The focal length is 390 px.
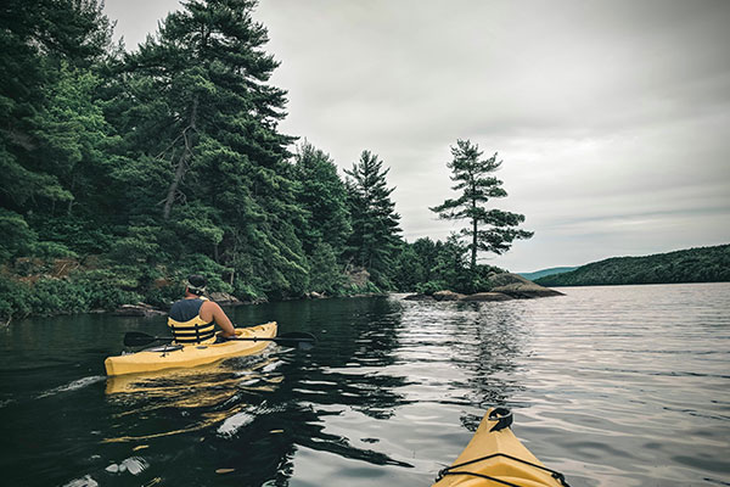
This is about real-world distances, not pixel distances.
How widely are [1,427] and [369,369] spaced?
4.66 metres

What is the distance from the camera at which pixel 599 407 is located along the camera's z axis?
178 inches

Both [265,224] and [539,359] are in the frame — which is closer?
[539,359]

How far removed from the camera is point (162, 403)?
191 inches

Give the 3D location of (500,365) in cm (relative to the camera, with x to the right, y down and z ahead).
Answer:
(234, 211, 680)

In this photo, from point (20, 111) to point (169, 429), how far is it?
53.4 ft

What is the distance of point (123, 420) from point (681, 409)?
6081mm

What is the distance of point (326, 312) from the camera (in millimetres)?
19719

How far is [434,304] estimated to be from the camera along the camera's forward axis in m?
25.0

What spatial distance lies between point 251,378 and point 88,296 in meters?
16.0

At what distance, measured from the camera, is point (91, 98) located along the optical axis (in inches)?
1185

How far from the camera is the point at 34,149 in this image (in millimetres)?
17578

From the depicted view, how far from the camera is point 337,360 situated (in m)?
7.56

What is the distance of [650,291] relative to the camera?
32875 millimetres

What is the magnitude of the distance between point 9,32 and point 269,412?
690 inches

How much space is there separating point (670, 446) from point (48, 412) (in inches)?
250

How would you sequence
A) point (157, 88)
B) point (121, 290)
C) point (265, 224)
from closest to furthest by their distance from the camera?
point (121, 290)
point (157, 88)
point (265, 224)

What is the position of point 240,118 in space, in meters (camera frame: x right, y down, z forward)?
(-8.20, -8.20, 25.97)

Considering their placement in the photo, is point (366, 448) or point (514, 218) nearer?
point (366, 448)

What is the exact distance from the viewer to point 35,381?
5852 mm

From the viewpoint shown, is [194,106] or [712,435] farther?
[194,106]

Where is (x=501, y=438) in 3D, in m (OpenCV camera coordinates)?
(0.89, 1.27, 2.57)

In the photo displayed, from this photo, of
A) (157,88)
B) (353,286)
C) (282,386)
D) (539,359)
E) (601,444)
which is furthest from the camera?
(353,286)
